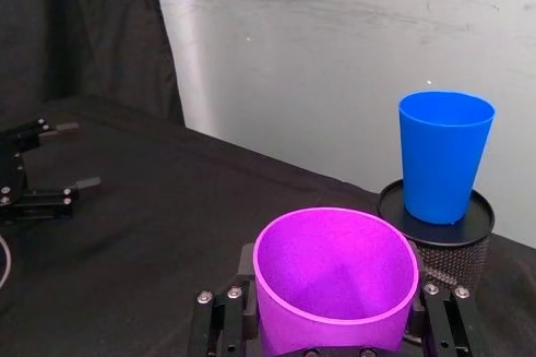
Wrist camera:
[request] To grasp the blue cup at (433, 180), what opening width is needed in cm?
[reply] About 5.2 centimeters.
[request] How long is the blue cup at (433, 180) in cm?
[reply] About 9.5 centimeters.
[request] The blue cup at (433, 180) — depth in cm?
[reply] About 28.9 centimeters.
